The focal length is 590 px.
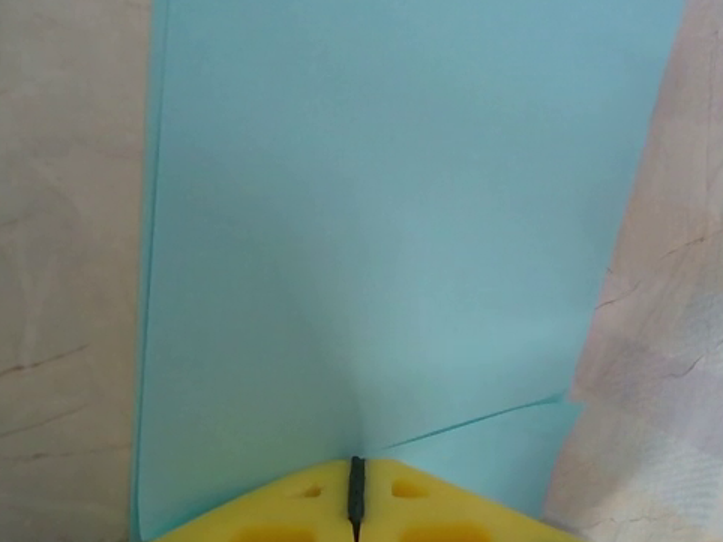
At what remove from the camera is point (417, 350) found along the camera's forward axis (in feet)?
0.310

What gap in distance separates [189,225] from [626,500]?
0.190 meters

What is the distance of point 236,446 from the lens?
76 mm

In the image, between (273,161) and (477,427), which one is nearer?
(273,161)

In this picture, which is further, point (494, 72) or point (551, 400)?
point (551, 400)

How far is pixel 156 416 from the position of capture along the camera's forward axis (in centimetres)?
6.7

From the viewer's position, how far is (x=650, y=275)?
14.7 cm

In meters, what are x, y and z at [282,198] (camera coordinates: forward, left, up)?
(0.068, 0.009, 0.008)

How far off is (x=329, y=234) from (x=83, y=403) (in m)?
0.034

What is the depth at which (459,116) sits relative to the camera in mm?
83

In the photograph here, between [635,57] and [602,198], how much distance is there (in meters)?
0.027

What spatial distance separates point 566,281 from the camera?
11.9 centimetres

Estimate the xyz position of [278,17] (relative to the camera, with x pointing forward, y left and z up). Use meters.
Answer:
(0.061, 0.009, 0.026)

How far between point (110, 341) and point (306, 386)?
1.14 inches

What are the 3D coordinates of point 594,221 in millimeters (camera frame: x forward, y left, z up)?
(119, -47, 10)

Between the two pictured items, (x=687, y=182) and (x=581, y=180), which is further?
(x=687, y=182)

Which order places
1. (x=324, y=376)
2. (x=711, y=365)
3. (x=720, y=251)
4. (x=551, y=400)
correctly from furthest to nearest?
1. (x=711, y=365)
2. (x=720, y=251)
3. (x=551, y=400)
4. (x=324, y=376)

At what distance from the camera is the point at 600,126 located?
10.9 cm

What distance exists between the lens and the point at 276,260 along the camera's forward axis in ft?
0.231

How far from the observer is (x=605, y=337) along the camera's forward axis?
0.141m

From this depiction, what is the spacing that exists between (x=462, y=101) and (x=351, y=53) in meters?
0.021

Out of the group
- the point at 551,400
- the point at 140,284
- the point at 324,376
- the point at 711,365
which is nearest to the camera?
the point at 140,284

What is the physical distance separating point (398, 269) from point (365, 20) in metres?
0.034
